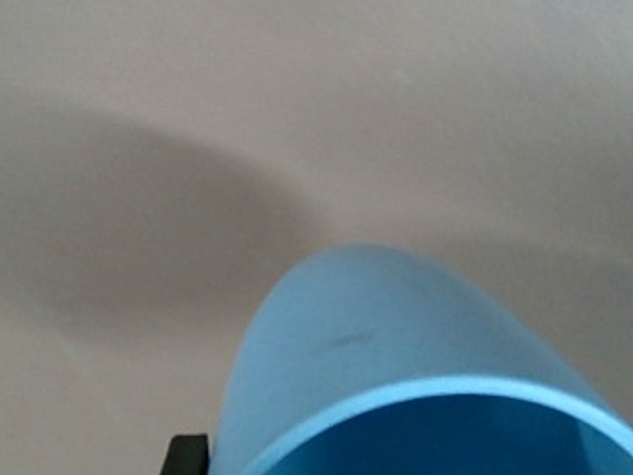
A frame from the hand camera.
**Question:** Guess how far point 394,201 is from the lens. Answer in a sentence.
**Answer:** Point 394,201 appears at a camera distance of 277 mm.

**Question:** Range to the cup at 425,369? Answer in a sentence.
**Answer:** In camera coordinates, the cup at 425,369 has a depth of 118 mm.

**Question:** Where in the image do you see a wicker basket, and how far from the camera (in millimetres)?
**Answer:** I don't see the wicker basket anywhere in the frame.

